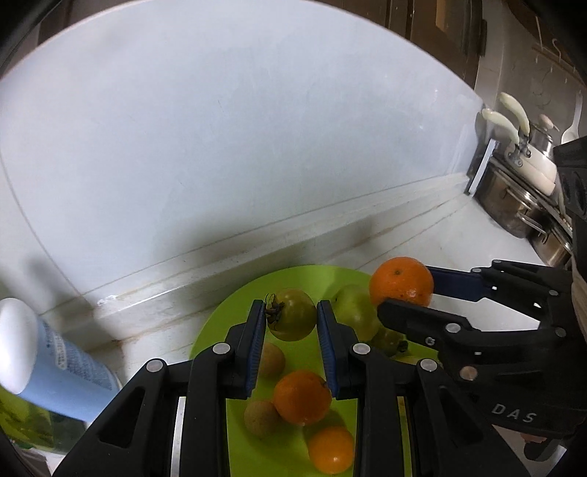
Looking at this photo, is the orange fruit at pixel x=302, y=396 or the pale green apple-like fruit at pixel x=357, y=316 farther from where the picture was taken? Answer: pale green apple-like fruit
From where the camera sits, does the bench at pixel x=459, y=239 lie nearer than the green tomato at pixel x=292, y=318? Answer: no
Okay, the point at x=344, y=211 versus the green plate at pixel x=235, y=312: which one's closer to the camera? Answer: green plate at pixel x=235, y=312
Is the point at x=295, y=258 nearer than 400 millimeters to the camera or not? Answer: yes
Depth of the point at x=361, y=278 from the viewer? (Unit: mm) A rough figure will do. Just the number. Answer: 214
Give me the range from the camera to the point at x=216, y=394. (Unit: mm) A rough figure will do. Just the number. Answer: 54
